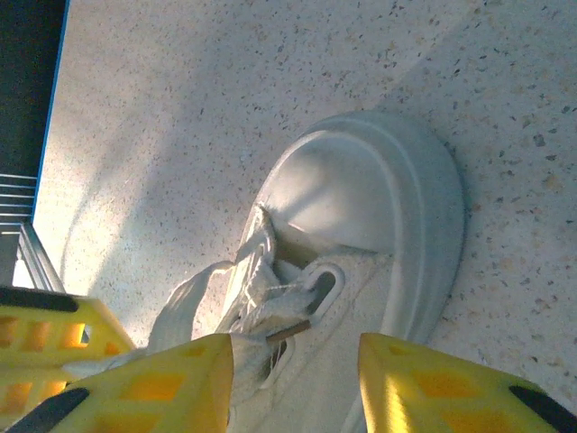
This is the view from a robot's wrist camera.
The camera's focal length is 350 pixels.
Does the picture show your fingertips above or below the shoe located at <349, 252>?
The fingertips appear below the shoe located at <349, 252> in the picture.

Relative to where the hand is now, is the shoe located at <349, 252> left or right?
From what I can see, right.

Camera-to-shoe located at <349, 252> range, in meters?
It's 0.125 m away.

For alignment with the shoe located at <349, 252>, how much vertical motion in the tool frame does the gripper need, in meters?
A correction of 0.007 m up.

